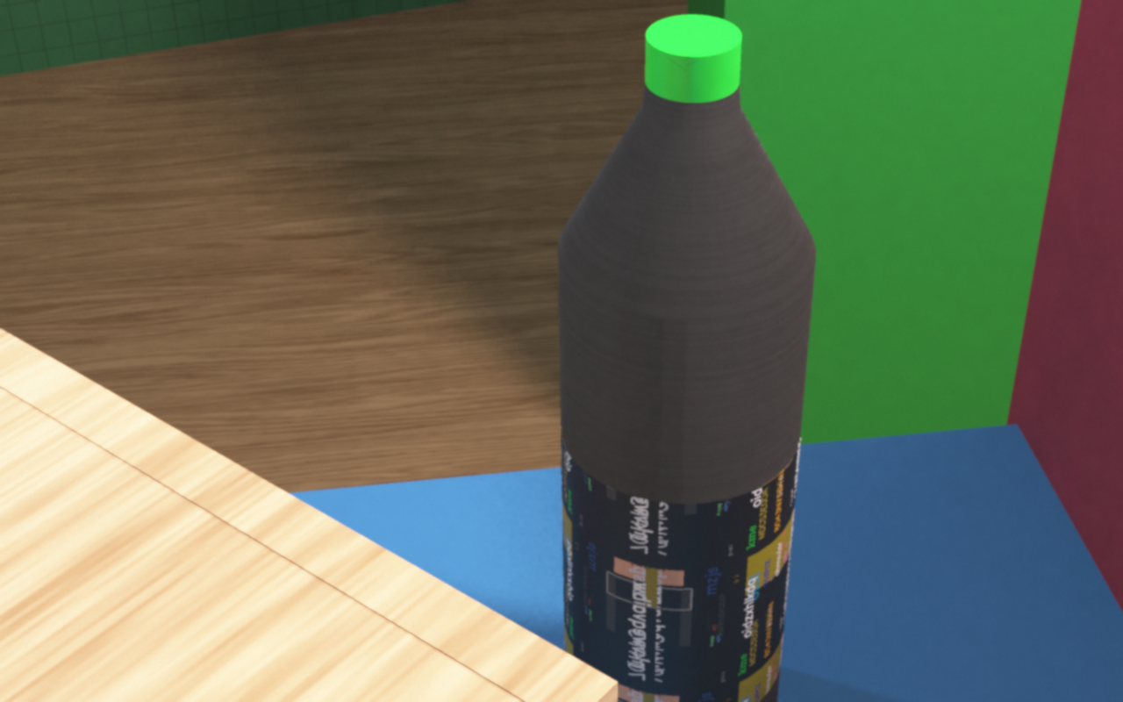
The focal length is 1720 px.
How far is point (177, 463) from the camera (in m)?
0.45
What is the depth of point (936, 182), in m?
1.73
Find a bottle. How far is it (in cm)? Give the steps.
Pixel: (683, 388)
Edge pixels: (560, 358), (806, 358)
Span in pixels = 806 - 560 = 246 px
True span ≈ 8.5 cm
Depth = focal length · true span / span in pixels = 1720 · 8.5 / 246 = 59.4 cm
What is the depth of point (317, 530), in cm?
42.9
